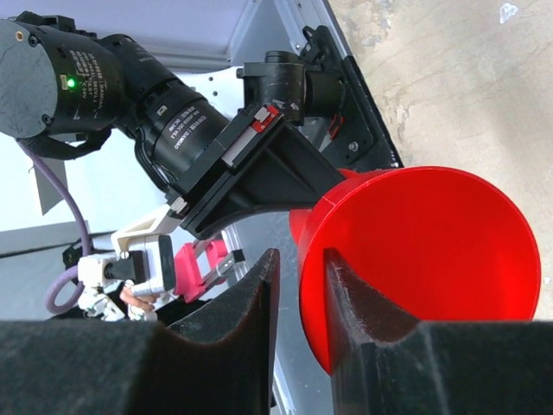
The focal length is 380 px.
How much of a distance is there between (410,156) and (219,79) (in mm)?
251

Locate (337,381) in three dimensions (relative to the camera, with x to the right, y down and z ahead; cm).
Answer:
(1.6, 4.4, 9.4)

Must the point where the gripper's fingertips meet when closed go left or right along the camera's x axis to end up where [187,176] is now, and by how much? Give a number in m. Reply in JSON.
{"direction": "left", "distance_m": 0.064}

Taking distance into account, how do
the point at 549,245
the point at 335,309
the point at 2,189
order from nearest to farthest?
1. the point at 335,309
2. the point at 549,245
3. the point at 2,189

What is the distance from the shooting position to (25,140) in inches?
8.11

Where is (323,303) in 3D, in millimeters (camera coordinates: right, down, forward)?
(18, 36, 139)

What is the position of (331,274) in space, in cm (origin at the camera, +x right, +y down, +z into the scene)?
(1.7, 2.0, 11.3)

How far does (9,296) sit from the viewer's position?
7.674 ft

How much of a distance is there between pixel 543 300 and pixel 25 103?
1.419ft

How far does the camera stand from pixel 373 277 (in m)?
0.148

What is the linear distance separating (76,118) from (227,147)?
83 millimetres

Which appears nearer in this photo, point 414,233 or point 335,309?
point 335,309

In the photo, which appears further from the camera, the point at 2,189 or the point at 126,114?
the point at 2,189

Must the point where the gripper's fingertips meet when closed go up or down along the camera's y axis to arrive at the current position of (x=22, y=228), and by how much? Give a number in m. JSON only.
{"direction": "down", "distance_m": 0.113}

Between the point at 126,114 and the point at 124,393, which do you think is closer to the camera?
the point at 124,393

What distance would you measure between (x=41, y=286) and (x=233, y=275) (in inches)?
80.34

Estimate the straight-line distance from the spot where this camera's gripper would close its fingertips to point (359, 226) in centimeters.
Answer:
2.5

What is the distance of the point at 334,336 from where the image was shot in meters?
0.099

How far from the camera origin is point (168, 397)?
0.042 metres

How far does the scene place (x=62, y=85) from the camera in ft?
0.633

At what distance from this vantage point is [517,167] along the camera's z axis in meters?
0.343

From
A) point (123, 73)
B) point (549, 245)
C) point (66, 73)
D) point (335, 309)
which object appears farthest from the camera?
point (549, 245)

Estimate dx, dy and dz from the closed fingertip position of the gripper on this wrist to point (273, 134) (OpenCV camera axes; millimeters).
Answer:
(-12, -67, 107)

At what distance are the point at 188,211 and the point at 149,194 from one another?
2713 mm

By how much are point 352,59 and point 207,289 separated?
2.489 ft

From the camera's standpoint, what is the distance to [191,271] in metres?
1.081

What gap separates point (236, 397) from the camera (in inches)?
2.46
